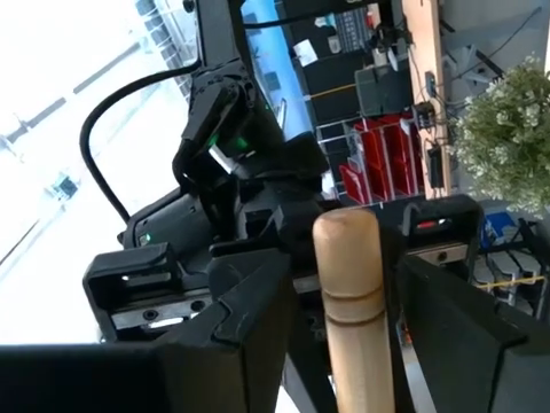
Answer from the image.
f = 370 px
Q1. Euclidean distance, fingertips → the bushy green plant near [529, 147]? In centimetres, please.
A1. 40.1 cm

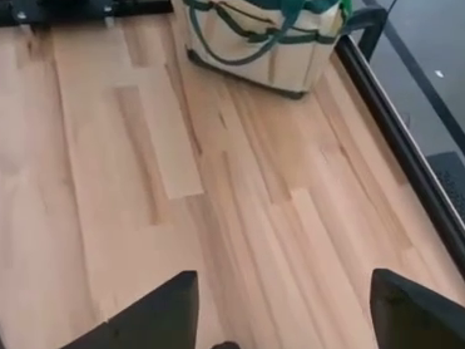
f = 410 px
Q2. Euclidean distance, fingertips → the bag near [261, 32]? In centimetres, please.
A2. 40.6 cm

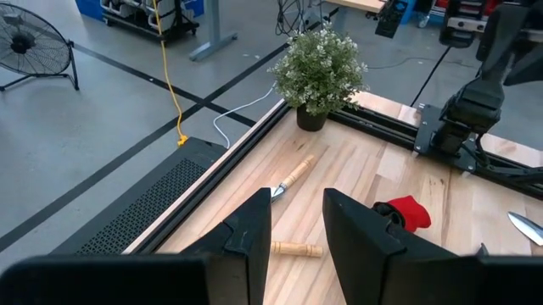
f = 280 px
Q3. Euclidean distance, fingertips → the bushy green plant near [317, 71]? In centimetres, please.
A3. 44.5 cm

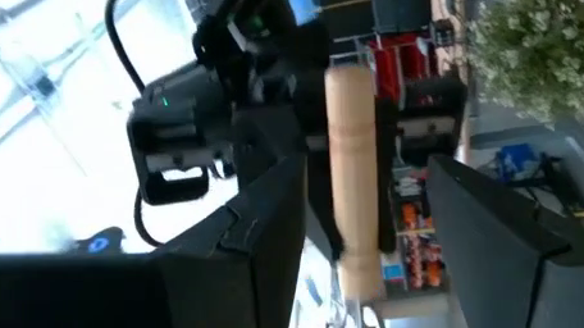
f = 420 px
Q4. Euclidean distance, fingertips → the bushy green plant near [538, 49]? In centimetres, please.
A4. 43.2 cm

